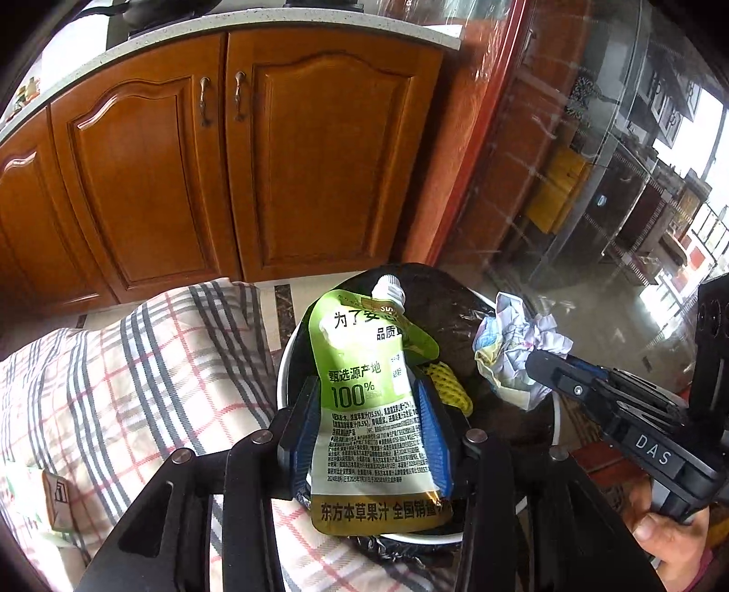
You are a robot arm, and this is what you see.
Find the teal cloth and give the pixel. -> Not in frame.
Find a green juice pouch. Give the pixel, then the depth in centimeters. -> column 369, row 409, 11.4 cm
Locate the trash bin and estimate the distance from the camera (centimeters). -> column 285, row 364, 15.1 cm
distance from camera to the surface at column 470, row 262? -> 60.7 cm.
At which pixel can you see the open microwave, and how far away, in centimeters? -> Not in view.
